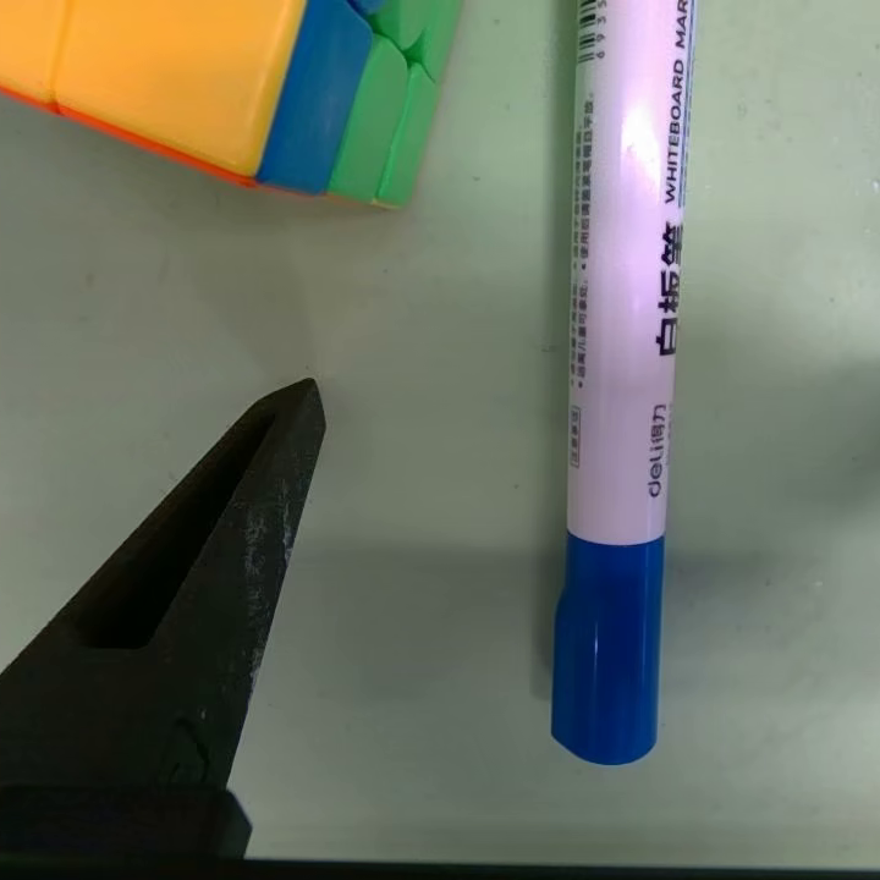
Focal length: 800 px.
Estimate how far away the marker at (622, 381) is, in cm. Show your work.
Physical size ≈ 1.5 cm
Endpoints: (570, 379), (674, 383)
Size in pixels = sqrt((674 - 570)^2 + (383 - 379)^2) = 104 px
Distance = focal length * physical size / size in pixels = 800 * 1.5 / 104 = 11.5 cm
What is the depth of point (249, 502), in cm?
8.9
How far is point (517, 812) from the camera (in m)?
0.148
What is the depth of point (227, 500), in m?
0.092
